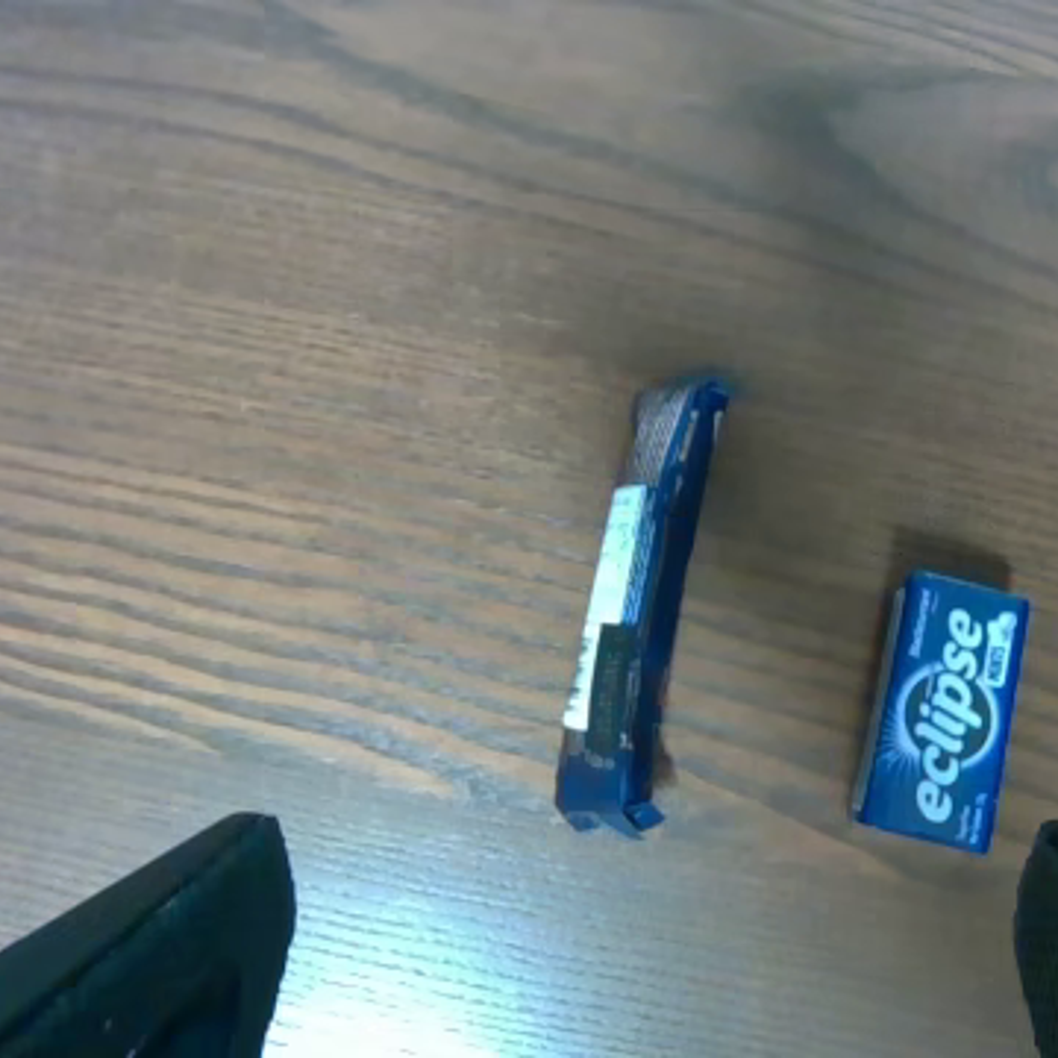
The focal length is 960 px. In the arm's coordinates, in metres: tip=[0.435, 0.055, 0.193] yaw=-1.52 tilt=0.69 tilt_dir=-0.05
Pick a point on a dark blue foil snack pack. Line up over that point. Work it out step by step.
Dark blue foil snack pack: at (612, 718)
Spot straight below the gripper: (586, 795)
Gap right in the picture: about 0.007 m
Gap up in the picture: about 0.022 m
Picture right, in the arm's axes = (cos(yaw), sin(yaw)) = (cos(-1.52), sin(-1.52)) = (0.051, -0.999)
Picture up, in the arm's axes = (-sin(yaw), cos(yaw)) = (0.999, 0.051)
Move = gap right * picture right + gap up * picture up = 0.007 * (0.051, -0.999) + 0.022 * (0.999, 0.051) = (0.022, -0.006) m
Goal = tip + move = (0.435, 0.055) + (0.022, -0.006) = (0.457, 0.049) m
Length of the move = sqrt(0.022^2 + (-0.006)^2) = 0.023 m
Lined up before moving (within 0.02 m)? 0.023 >= 0.02, so no
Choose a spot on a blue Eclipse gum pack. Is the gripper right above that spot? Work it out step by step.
Blue Eclipse gum pack: at (924, 794)
Spot straight below the gripper: (586, 795)
Gap right in the picture: about 0.097 m
Gap up in the picture: about 0.001 m
Picture right, in the arm's axes = (cos(yaw), sin(yaw)) = (cos(-1.52), sin(-1.52)) = (0.051, -0.999)
Picture up, in the arm's axes = (-sin(yaw), cos(yaw)) = (0.999, 0.051)
Move = gap right * picture right + gap up * picture up = 0.097 * (0.051, -0.999) + 0.001 * (0.999, 0.051) = (0.006, -0.097) m
Goal = tip + move = (0.435, 0.055) + (0.006, -0.097) = (0.441, -0.042) m
Length of the move = sqrt(0.006^2 + (-0.097)^2) = 0.097 m
Lined up (within 0.02 m)? 0.097 >= 0.02, so no
